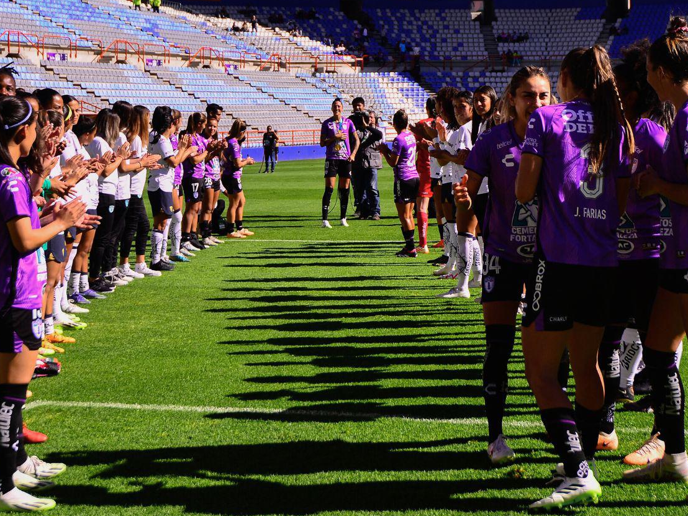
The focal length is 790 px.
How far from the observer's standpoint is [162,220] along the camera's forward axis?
11.3 m

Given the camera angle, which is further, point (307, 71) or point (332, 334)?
point (307, 71)

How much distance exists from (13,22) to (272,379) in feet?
121

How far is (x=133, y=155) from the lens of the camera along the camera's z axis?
33.3ft

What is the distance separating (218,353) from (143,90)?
3250cm

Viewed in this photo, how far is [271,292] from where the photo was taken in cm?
996

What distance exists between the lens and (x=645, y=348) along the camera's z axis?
169 inches

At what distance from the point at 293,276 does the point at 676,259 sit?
7410 mm

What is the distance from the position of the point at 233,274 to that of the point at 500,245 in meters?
7.06

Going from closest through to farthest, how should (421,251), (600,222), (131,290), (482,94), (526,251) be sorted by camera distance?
(600,222)
(526,251)
(482,94)
(131,290)
(421,251)

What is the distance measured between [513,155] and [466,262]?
4.44 metres

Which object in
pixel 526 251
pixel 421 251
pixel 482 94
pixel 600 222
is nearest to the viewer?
pixel 600 222

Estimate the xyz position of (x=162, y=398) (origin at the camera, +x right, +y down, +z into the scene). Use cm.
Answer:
(-132, 102, 575)

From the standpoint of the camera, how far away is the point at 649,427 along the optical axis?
16.7 ft

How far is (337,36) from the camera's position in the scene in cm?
5736

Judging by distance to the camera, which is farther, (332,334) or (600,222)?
(332,334)

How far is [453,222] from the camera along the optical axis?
9982 millimetres

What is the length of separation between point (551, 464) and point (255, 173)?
1118 inches

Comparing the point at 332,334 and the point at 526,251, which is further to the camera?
the point at 332,334

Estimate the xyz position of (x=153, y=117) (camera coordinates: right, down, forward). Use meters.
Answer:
(-2.59, -1.92, 10.73)

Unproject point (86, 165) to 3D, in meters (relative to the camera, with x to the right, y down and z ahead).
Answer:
(-2.04, -0.73, 6.23)

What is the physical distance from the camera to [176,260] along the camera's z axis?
40.4 ft

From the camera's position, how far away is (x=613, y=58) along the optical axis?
5052 centimetres
